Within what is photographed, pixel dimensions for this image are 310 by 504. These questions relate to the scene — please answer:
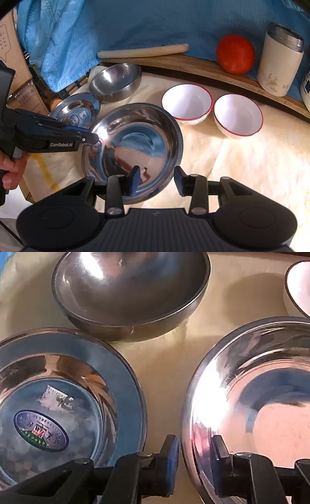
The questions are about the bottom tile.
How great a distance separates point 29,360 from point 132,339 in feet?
0.275

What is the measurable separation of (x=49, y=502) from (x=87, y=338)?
15.4 cm

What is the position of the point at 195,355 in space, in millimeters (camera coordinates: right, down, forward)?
(30, -17, 213)

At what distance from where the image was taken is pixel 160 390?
0.201m

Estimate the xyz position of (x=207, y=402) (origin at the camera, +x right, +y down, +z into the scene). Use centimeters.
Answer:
(3.1, 1.5, 16.7)

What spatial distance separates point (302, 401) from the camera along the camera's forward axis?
0.181 meters

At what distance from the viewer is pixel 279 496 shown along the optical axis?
0.069m

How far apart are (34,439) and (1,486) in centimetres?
4.2

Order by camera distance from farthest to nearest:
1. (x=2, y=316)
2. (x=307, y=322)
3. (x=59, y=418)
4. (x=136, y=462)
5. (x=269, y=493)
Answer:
(x=2, y=316) > (x=59, y=418) > (x=307, y=322) > (x=136, y=462) > (x=269, y=493)

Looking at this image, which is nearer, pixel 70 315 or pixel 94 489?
pixel 94 489

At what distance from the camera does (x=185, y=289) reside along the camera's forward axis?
21.2cm

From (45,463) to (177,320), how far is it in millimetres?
132

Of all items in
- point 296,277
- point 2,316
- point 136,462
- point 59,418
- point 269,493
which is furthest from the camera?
point 2,316

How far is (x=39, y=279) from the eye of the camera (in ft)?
0.823

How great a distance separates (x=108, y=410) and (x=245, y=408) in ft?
0.300

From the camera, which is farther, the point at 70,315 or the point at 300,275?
the point at 300,275

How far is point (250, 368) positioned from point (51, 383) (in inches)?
5.69

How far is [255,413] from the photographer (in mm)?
180

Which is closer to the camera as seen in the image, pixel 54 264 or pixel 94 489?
pixel 94 489

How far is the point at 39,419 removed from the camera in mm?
195

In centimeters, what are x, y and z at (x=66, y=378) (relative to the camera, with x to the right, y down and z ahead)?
(-6.6, 0.0, 20.8)

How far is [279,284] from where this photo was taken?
24.0cm

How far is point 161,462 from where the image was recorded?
0.333ft
